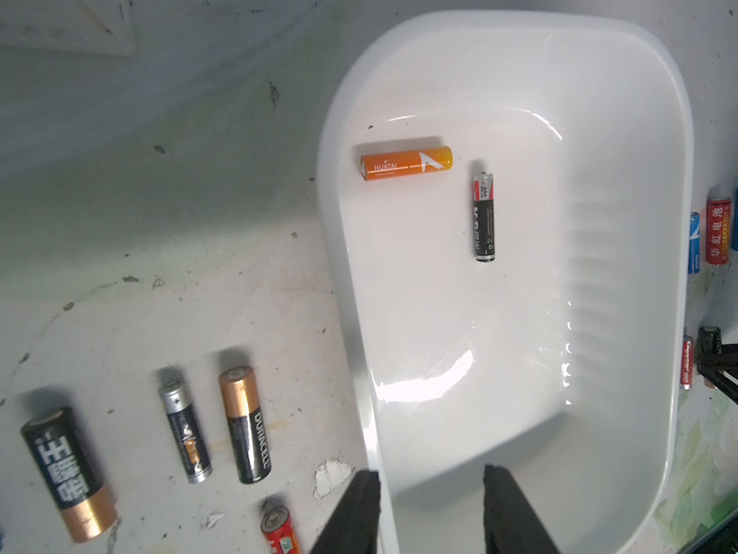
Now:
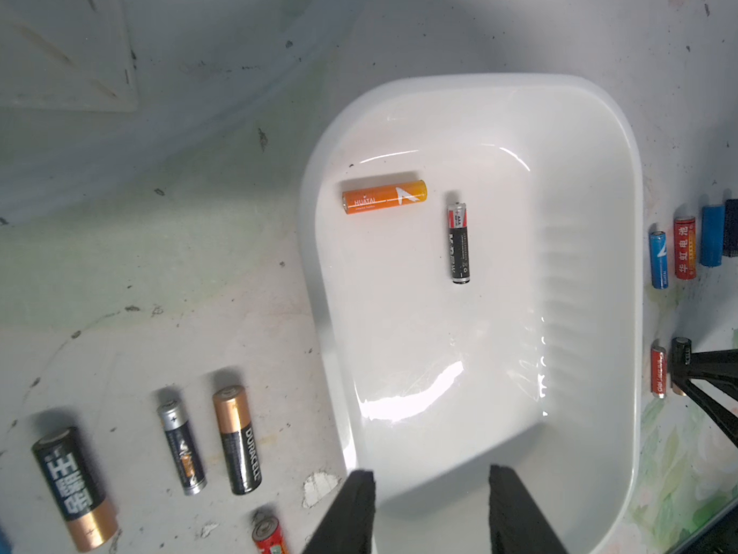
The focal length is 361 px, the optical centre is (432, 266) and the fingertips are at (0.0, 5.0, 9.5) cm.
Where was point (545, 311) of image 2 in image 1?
[572, 294]
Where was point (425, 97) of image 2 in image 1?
[455, 38]
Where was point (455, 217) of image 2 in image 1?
[481, 189]
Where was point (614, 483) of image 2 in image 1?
[644, 479]
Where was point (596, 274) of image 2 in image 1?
[631, 254]
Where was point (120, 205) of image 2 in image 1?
[116, 162]
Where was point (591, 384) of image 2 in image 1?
[620, 373]
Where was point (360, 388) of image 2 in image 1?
[376, 372]
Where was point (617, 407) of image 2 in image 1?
[650, 398]
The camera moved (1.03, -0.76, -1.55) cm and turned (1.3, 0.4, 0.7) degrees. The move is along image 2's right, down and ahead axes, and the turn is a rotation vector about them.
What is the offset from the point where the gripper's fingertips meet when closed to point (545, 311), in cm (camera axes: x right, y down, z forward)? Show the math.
Match in image 1: (572, 294)
Lens distortion: small
Without the rotation = (572, 294) rotated by (-1.3, -0.4, -0.7) degrees = (570, 300)
Shift in x = 570 - 545 = 25 px
Pixels from centre = 570 - 432 = 138 px
Depth = (focal length * move right - pixels from centre * move ahead) / shift = (361 * 1.03 - 138 * (-1.55)) / 25 = (371.83 - (-213.9)) / 25 = 585.73 / 25 = 23.4 cm
Right of the camera ≈ 7.3 cm
Down from the camera ≈ 2.7 cm
Offset = (right, down, depth) - fingertips = (7.3, 2.7, 23.4) - (0.0, 5.0, 9.5) = (7.3, -2.3, 13.9) cm
If I closed now, would that point be between the fingertips? no
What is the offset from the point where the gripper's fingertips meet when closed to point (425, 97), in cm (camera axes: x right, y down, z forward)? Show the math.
Match in image 1: (455, 38)
Lens distortion: small
Without the rotation = (455, 38) rotated by (-1.3, -0.4, -0.7) degrees = (449, 49)
Shift in y = 49 - 97 = -48 px
Pixels from centre = 49 - 266 = -217 px
Depth = (focal length * move down - pixels from centre * move ahead) / shift = (361 * (-0.76) - (-217) * (-1.55)) / (-48) = (-274.36 - 336.35) / (-48) = -610.71 / (-48) = 12.7 cm
Right of the camera ≈ -0.3 cm
Down from the camera ≈ -5.6 cm
Offset = (right, down, depth) - fingertips = (-0.3, -5.6, 12.7) - (0.0, 5.0, 9.5) = (-0.3, -10.6, 3.2) cm
If I closed now, would that point be between the fingertips? no
